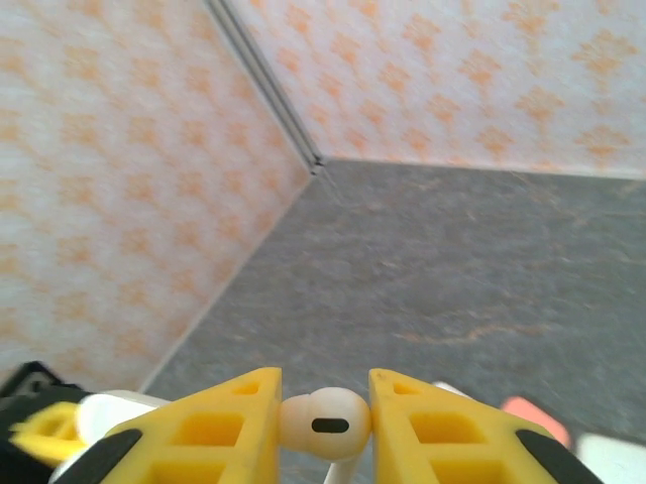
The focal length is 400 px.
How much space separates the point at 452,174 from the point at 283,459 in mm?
497

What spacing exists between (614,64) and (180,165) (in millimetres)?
660

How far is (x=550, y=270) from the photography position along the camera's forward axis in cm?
47.4

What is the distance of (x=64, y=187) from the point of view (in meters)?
0.60

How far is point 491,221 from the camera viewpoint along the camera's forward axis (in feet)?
1.85

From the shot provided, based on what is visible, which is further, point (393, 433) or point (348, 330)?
point (348, 330)

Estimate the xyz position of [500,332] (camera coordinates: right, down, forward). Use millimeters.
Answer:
(200, 108, 455)

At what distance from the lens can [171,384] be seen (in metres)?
0.64

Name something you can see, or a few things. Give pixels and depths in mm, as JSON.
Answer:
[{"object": "white earbud", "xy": [323, 419], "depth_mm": 86}]

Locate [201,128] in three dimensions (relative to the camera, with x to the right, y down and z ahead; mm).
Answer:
(-236, -207, 738)

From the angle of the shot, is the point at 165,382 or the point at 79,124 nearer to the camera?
the point at 79,124

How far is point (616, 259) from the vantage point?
448 millimetres

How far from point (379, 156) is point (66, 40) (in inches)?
21.82

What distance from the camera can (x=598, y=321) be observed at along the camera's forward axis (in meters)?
0.41

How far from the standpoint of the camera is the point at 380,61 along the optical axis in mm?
626

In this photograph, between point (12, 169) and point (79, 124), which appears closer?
point (12, 169)

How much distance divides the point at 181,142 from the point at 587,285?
66.4 centimetres

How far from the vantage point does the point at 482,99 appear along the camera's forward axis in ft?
1.88
